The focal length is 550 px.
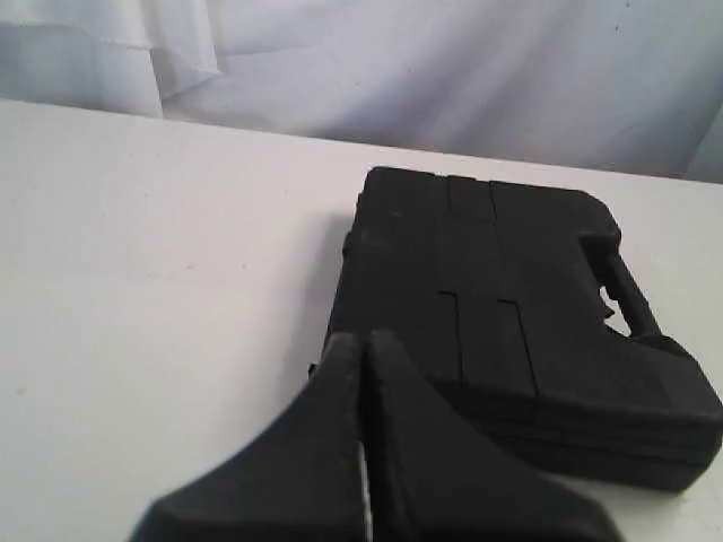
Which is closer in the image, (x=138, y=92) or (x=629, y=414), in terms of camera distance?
(x=629, y=414)

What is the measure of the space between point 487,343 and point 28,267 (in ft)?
1.14

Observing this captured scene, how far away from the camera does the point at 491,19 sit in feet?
2.38

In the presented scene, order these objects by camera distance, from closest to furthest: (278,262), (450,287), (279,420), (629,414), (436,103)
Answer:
(279,420) → (629,414) → (450,287) → (278,262) → (436,103)

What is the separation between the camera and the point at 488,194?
0.45 meters

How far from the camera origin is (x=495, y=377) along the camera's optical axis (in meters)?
0.28

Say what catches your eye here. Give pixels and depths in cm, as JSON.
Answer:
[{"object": "case", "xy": [520, 315], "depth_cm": 32.4}]

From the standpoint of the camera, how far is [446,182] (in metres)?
0.47

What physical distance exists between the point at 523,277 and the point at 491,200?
106 millimetres

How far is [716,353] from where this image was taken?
0.41 metres

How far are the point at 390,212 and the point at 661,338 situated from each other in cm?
19.3

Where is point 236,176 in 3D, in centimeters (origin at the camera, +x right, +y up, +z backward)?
(-12.7, 7.2, -57.8)

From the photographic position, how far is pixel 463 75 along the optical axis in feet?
2.51

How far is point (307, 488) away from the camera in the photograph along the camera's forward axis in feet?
0.20

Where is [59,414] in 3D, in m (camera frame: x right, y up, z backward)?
(-0.172, -0.097, -0.322)

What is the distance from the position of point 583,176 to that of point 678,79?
236mm

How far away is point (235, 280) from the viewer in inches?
17.16

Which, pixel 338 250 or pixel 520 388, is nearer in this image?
pixel 520 388
